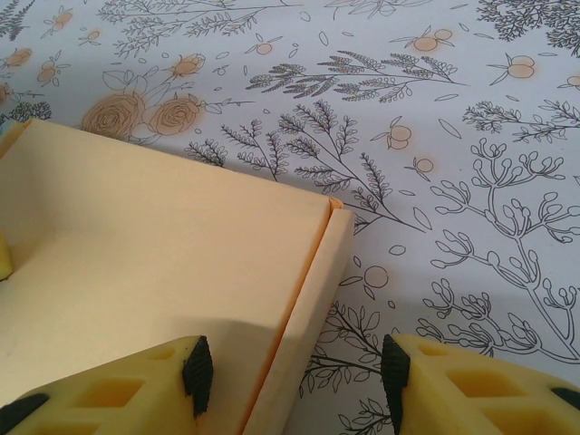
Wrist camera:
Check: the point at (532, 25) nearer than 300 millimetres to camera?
Yes.
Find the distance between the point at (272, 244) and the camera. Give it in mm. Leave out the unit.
107
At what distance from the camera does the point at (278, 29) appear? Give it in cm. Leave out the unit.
21.2
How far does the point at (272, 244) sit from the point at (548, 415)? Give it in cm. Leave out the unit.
7.3
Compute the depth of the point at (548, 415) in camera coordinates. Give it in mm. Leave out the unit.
56
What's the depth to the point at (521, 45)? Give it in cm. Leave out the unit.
17.3
